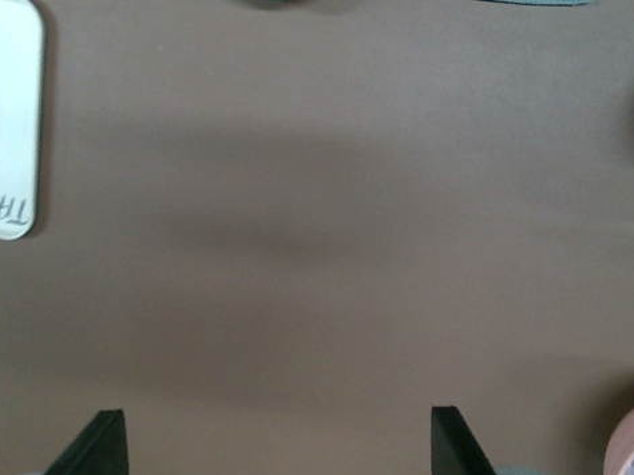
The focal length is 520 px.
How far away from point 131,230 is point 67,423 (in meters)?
0.28

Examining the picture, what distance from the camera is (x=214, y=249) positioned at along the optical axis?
562 millimetres

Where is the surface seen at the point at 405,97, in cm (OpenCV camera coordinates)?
(8.5, -13.5, 49.3)

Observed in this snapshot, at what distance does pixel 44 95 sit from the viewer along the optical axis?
54.8 cm

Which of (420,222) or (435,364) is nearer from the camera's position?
(420,222)

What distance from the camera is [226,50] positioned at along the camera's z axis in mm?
507

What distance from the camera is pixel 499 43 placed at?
46.9 cm

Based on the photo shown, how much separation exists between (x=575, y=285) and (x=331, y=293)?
9.66 inches

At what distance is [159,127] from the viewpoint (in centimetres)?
53.7

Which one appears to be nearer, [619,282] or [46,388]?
[619,282]

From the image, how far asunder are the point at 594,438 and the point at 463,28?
44.2cm

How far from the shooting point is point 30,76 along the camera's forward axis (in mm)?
541

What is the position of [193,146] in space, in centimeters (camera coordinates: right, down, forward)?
(-12.9, -9.5, 53.7)

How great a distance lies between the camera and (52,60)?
53.7cm

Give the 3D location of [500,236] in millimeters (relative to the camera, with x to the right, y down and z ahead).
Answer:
(182, -2, 512)

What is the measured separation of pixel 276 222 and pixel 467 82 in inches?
9.19

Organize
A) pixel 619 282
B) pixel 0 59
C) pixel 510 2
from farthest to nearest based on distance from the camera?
pixel 0 59
pixel 619 282
pixel 510 2

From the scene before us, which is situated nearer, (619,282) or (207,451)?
(619,282)

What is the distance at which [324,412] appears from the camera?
0.59 metres

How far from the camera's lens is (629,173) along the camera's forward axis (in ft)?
1.57

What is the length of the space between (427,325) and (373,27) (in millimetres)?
304

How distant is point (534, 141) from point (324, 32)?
0.734 feet

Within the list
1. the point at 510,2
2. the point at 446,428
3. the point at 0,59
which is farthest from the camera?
the point at 0,59
